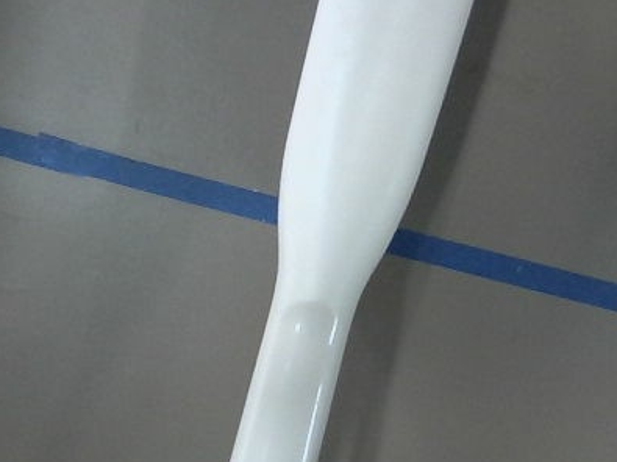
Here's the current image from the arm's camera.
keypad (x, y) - Not found
the spot at pixel x=130, y=170 z distance from camera - 24.6 cm
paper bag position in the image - No paper bag visible
white brush handle (x, y) - x=378, y=141
est. distance the spot at pixel x=105, y=405 to the spot at pixel x=530, y=0 - 20.4 cm
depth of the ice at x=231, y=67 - Ice not found
